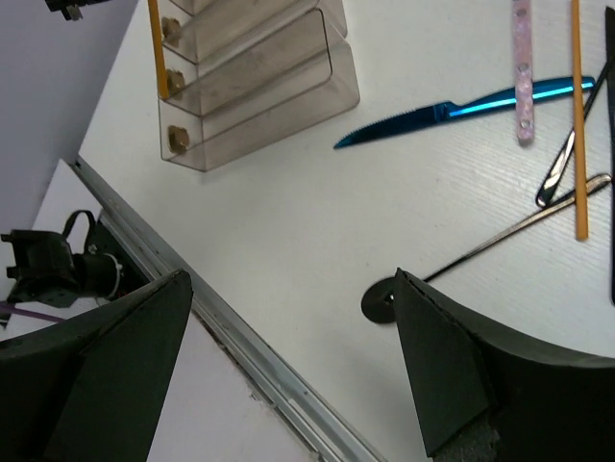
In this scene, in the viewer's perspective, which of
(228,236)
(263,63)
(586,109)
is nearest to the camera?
(586,109)

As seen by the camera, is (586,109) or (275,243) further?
(275,243)

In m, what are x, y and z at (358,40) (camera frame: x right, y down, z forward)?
(0.053, -0.202, 0.387)

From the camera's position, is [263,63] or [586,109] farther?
[263,63]

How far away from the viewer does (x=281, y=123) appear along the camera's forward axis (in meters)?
0.419

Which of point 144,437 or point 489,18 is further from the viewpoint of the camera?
point 489,18

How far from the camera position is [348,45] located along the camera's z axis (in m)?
0.384

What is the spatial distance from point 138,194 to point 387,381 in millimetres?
441

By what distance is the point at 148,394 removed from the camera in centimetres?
11.0

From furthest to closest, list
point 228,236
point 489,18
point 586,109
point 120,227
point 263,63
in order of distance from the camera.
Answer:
point 120,227 → point 228,236 → point 263,63 → point 489,18 → point 586,109

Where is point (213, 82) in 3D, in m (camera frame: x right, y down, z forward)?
(-0.108, -0.177, 0.431)

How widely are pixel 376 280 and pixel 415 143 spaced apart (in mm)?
130

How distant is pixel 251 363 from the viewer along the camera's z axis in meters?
0.418

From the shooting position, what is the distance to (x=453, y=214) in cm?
32.0

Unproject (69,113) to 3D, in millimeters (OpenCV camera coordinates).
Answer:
(-432, -223, 675)

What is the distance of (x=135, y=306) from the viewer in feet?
0.334

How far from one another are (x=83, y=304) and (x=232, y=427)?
13.72 inches

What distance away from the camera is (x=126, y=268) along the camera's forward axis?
0.548m

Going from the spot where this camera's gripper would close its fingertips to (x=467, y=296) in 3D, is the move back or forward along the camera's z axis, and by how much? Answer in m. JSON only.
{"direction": "forward", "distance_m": 0.158}

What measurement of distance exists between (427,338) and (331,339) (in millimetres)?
270

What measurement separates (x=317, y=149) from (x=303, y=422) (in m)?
0.280

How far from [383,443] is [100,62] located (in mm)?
739

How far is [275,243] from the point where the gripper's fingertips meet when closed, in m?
0.270

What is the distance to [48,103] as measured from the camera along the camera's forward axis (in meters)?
0.644

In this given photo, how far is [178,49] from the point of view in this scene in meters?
0.490

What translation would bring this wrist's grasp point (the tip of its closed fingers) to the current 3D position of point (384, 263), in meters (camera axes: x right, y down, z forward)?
(0.077, 0.008, 0.198)

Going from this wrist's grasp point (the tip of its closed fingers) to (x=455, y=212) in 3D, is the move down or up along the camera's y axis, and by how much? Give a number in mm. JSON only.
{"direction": "up", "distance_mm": 37}
